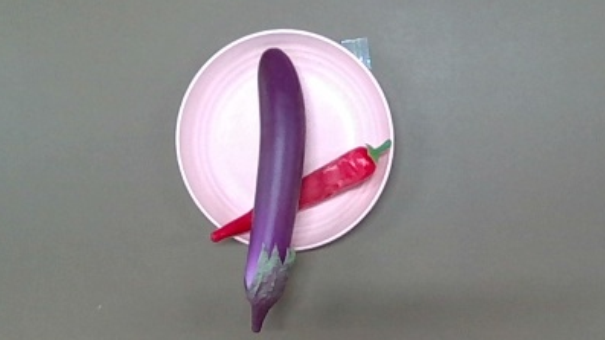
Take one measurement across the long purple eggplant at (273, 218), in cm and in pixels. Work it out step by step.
Real size ≈ 22.5 cm
Edge pixels: (268, 309), (284, 53)
Size in the image = √((284 - 268)² + (309 - 53)²) = 256 px
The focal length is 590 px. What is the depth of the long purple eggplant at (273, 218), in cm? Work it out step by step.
Distance = focal length · real size / size in the image = 590 · 22.5 / 256 = 51.9 cm
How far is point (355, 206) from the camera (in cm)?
53.6
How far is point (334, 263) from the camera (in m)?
0.560
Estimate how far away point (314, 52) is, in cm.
53.3
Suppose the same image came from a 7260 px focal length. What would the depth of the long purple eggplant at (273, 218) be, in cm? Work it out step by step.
Distance = focal length · real size / size in the image = 7260 · 22.5 / 256 = 638.1 cm
